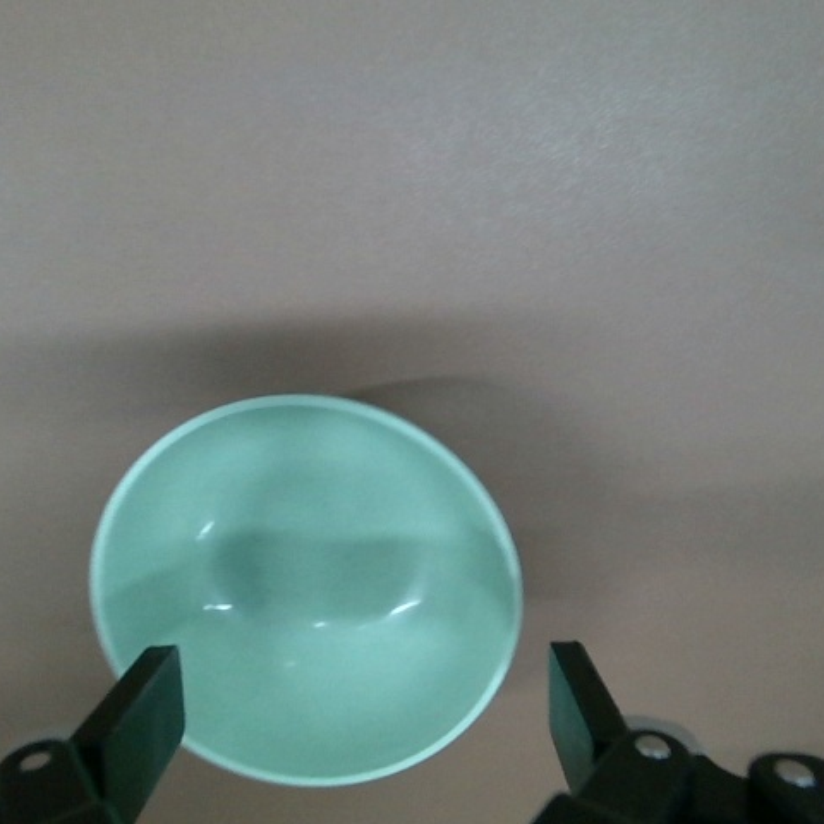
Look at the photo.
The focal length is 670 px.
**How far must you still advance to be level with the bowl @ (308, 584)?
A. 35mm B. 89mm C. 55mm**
B

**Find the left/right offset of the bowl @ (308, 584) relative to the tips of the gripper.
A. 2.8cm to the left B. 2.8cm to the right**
A

